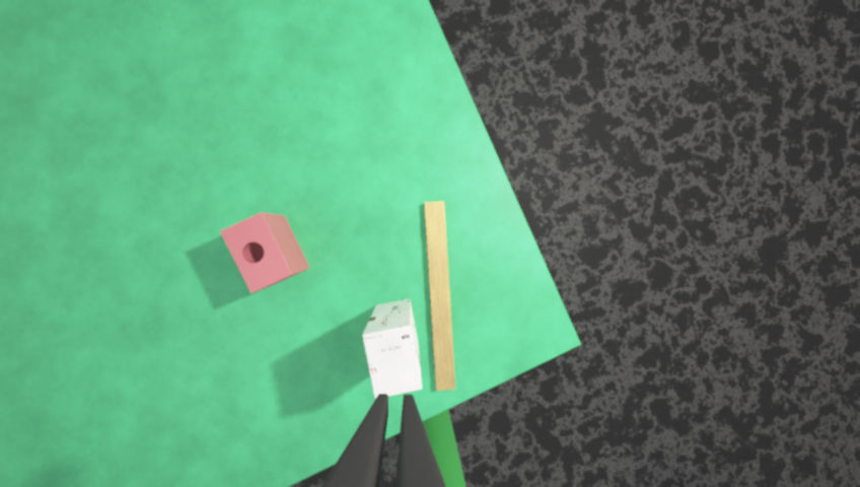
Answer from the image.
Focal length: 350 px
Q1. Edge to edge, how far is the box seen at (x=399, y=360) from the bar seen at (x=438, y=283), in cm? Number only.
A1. 1.9

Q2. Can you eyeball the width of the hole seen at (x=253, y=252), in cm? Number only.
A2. 2.2

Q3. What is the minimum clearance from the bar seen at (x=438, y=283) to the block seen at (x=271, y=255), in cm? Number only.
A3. 14.9

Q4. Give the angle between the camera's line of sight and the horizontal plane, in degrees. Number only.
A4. 86

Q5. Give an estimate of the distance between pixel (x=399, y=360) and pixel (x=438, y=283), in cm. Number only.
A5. 14.3

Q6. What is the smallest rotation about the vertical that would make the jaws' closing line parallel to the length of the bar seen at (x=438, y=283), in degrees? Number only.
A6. 85

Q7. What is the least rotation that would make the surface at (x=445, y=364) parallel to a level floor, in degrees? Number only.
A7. 0

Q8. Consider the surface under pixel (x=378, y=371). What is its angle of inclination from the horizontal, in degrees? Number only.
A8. 0

